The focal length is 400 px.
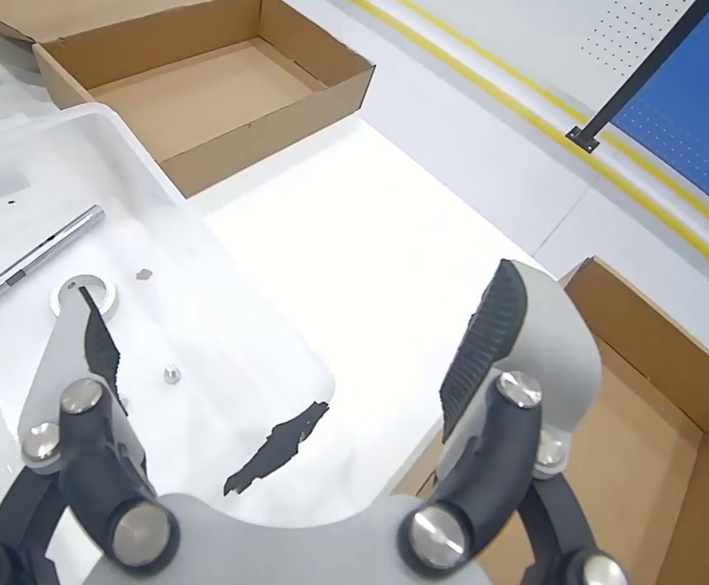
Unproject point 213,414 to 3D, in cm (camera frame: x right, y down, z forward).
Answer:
(-10.5, 9.1, 29.7)

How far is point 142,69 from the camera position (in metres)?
0.434

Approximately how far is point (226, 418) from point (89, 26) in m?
0.435

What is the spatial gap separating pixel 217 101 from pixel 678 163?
64.57 inches

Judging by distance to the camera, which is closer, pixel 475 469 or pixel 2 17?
pixel 475 469

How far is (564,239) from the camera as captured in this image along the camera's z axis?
130.9 cm

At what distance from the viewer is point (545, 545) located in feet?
0.272

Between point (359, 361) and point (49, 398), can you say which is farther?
point (359, 361)

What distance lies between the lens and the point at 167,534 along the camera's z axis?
56 millimetres

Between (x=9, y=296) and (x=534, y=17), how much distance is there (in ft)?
5.727

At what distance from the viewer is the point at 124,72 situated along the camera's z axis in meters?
0.421

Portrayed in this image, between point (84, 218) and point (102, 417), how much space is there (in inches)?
12.83

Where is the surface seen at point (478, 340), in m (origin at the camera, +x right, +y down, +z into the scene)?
(0.028, 0.011, 0.100)

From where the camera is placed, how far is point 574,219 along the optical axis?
1361 mm

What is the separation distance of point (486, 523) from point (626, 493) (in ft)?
1.268

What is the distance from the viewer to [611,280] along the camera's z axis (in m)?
0.397

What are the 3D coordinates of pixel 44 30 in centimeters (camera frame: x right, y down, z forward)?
(-34.9, -29.0, 36.8)

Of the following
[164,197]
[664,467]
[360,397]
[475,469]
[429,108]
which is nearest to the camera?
[475,469]

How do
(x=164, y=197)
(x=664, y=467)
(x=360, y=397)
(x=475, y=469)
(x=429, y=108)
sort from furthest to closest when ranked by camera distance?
(x=429, y=108)
(x=664, y=467)
(x=360, y=397)
(x=164, y=197)
(x=475, y=469)

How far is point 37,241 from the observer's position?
307 millimetres

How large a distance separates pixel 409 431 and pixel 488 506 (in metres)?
0.280

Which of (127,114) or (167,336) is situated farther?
(127,114)

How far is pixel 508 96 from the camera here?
1.500 m
